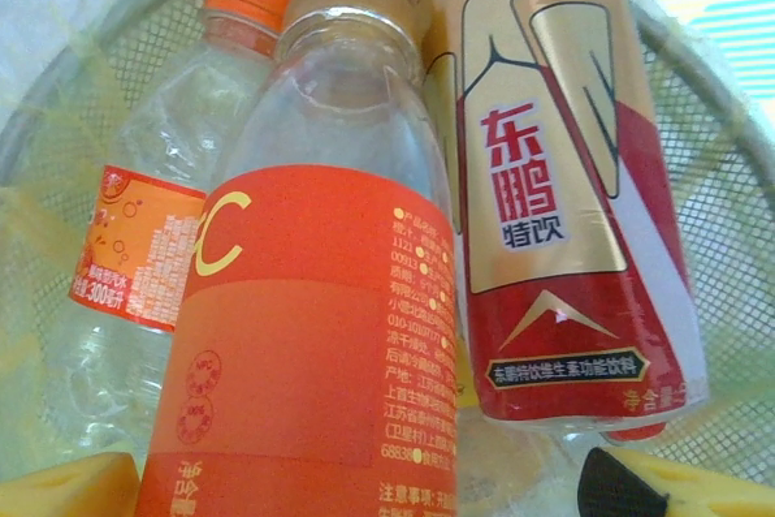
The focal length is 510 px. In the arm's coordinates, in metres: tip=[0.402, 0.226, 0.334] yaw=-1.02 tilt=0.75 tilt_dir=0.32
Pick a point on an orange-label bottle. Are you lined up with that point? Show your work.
Orange-label bottle: at (307, 361)
Spot straight below the gripper: (361, 477)
Gap right in the picture ≈ -0.012 m
Gap up in the picture ≈ 0.019 m
Picture right, in the arm's axes = (cos(yaw), sin(yaw)) = (cos(-1.02), sin(-1.02)) = (0.523, -0.852)
Picture up, in the arm's axes = (-sin(yaw), cos(yaw)) = (0.852, 0.523)
Move = gap right × picture right + gap up × picture up = -0.012 × (0.523, -0.852) + 0.019 × (0.852, 0.523) = (0.010, 0.020) m
Target = tip + move = (0.402, 0.226) + (0.010, 0.020) = (0.412, 0.246) m
Distance to move = √(0.010² + 0.020²) = 0.022 m
Lined up (within 0.02 m)? 0.022 ≥ 0.02, so no
